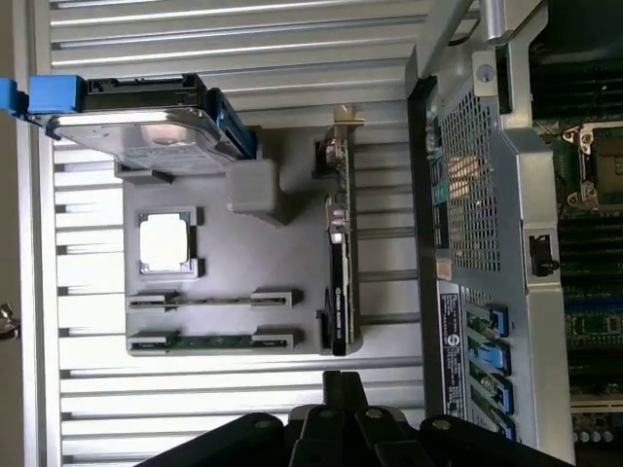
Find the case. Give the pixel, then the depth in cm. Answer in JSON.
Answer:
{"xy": [496, 195], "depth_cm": 20.7}

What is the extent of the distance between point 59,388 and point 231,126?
12.13 inches

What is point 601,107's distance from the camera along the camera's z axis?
1.072 feet

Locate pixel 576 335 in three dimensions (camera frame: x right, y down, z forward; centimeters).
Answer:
(22.7, 8.3, 32.4)

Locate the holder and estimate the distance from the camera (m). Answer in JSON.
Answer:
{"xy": [243, 253], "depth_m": 0.352}

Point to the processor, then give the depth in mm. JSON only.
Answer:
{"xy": [165, 241], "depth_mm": 342}

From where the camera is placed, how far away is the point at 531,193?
0.595 feet

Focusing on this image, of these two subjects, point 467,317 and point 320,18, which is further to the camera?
point 320,18

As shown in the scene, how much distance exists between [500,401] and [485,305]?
5.4 cm

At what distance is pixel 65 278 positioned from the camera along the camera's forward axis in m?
0.37

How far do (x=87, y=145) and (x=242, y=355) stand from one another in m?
0.22

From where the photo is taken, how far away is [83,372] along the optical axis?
366mm

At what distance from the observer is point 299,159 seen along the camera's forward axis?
35.4 cm

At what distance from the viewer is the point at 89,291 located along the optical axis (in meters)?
0.37

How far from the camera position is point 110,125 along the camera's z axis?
21.8cm

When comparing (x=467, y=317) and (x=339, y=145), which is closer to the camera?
(x=339, y=145)

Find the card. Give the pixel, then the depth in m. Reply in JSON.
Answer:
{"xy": [338, 263], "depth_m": 0.274}

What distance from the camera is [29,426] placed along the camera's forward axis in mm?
361

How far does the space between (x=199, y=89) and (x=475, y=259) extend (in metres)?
0.20

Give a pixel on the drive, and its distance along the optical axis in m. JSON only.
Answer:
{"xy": [137, 123], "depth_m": 0.216}

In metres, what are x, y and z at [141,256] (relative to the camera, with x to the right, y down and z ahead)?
(-0.152, 0.016, 0.343)

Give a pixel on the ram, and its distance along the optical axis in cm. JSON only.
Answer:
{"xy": [213, 341], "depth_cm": 34.0}
